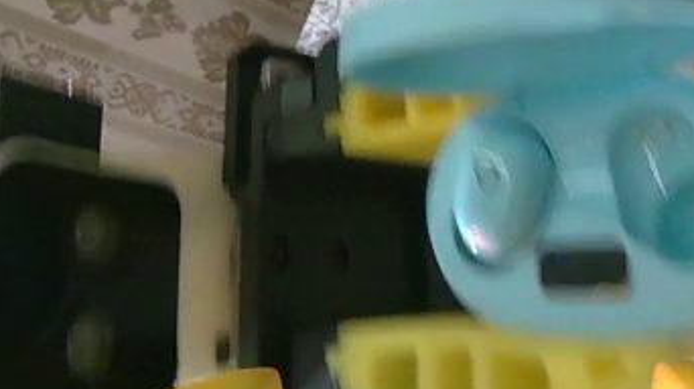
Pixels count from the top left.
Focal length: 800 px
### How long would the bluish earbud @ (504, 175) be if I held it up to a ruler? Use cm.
2.3 cm.

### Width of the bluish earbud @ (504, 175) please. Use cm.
1.5 cm.

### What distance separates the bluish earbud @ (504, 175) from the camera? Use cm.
12.6 cm.

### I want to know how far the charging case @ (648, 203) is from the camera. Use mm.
121 mm.

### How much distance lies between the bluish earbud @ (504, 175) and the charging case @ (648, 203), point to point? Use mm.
23 mm.

